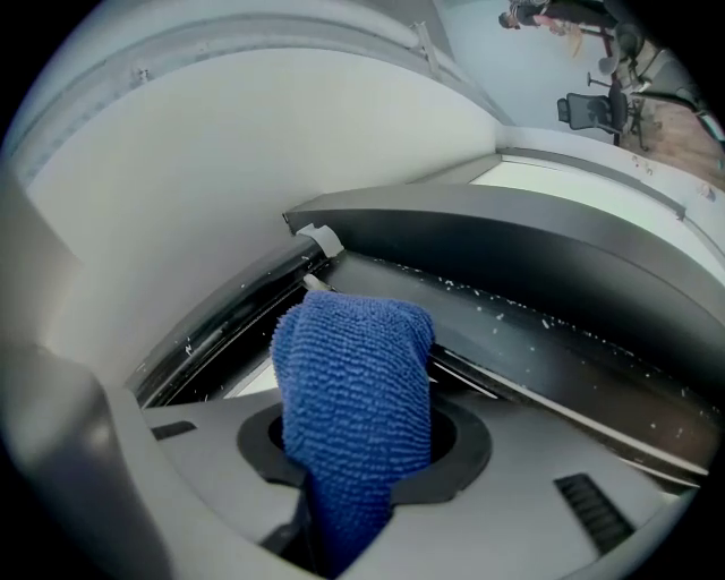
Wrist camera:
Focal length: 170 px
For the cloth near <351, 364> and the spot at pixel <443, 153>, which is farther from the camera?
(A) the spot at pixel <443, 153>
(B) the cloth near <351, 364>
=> A
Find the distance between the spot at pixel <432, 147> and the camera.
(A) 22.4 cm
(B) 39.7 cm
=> B
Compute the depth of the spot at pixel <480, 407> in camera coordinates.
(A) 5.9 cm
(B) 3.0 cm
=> A
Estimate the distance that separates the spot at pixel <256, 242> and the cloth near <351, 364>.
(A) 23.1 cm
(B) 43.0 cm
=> A
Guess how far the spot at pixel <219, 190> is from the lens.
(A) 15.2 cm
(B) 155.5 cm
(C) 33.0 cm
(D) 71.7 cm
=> A
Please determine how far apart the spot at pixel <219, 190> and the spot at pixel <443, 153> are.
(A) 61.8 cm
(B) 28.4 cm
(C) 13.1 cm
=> A
